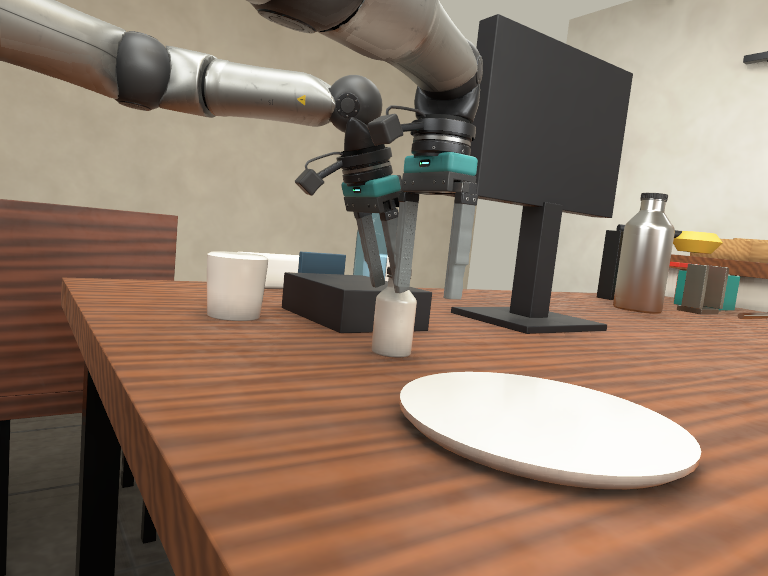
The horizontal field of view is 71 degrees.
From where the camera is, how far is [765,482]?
43.3 centimetres

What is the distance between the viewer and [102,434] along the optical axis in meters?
1.141

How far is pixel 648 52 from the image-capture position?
464.8 cm

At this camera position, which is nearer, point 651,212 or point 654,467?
point 654,467

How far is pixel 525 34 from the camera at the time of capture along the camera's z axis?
1028 millimetres

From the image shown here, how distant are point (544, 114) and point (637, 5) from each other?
463.4 cm

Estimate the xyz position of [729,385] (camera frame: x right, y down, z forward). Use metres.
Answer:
(0.491, 0.139, 0.767)

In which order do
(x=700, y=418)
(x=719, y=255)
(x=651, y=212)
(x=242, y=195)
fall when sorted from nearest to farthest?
1. (x=700, y=418)
2. (x=651, y=212)
3. (x=719, y=255)
4. (x=242, y=195)

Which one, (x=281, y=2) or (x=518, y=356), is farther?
(x=518, y=356)

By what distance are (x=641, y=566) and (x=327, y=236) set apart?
6.168 metres

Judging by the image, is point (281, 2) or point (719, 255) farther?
point (719, 255)

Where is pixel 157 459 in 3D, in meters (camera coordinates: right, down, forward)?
(-0.162, 0.123, 0.386)

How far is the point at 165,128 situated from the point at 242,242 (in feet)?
4.398

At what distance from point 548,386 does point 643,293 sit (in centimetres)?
119.1

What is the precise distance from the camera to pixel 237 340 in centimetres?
73.5

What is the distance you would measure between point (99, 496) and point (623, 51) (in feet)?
17.281

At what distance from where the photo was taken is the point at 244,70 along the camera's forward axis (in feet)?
2.142

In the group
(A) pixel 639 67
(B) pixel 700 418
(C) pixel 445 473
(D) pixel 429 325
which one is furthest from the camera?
(A) pixel 639 67

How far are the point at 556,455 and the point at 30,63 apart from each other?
0.627 metres

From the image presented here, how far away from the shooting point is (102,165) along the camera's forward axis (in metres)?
4.957

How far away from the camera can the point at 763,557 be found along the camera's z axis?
1.050 ft

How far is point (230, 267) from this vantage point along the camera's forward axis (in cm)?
84.8

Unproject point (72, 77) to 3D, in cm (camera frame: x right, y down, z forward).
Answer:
(-34.2, -23.1, 59.3)
